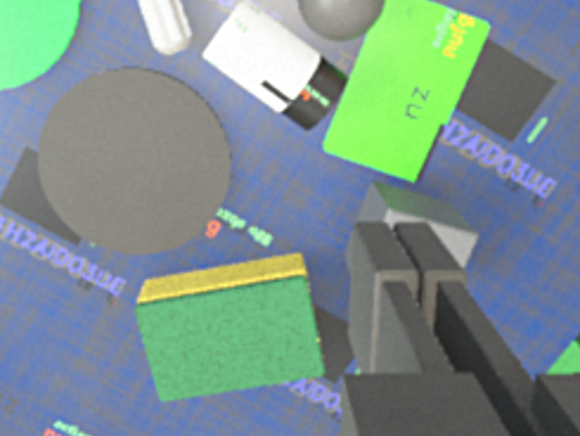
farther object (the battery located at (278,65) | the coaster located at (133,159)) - the coaster
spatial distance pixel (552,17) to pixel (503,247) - 12.1 cm
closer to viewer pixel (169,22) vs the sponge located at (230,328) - pixel (169,22)
